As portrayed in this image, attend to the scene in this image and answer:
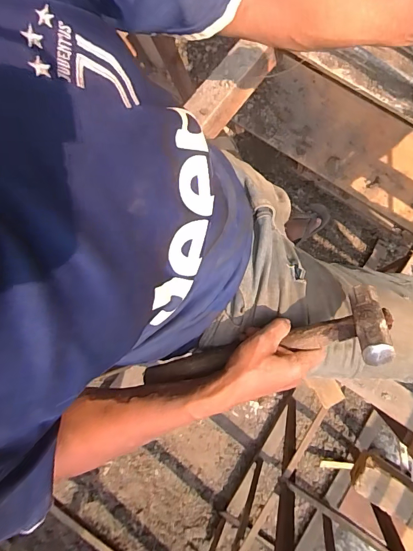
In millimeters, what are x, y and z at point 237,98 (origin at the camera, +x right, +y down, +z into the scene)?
(68, -340, 705)

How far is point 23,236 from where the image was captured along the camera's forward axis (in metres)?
0.215

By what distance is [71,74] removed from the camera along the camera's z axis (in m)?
0.230

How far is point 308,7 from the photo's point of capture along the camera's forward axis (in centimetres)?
29.6

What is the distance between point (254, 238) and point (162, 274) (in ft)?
0.719

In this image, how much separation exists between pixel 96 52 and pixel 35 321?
16.2 cm

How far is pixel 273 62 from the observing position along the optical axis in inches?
28.48

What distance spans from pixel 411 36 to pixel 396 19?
23 millimetres

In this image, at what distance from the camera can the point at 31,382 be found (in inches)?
10.48

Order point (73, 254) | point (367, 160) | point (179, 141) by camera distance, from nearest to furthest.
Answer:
point (73, 254)
point (179, 141)
point (367, 160)

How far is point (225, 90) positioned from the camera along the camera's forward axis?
0.683 metres

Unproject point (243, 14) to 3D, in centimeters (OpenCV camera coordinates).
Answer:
(3.7, -23.2, 32.0)

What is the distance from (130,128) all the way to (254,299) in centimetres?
28.7

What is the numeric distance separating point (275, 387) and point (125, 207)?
0.905ft

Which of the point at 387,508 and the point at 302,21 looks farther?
the point at 387,508

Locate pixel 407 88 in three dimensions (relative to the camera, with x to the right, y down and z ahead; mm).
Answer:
(358, -334, 583)

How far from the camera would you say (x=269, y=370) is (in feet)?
1.411

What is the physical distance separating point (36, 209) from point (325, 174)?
1.655 m

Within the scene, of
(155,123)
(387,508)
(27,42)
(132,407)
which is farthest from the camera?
(387,508)

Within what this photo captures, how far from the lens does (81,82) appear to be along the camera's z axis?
23.5 centimetres

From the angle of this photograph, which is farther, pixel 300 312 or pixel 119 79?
pixel 300 312

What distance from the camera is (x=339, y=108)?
1.639 m

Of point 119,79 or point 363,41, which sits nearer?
point 119,79
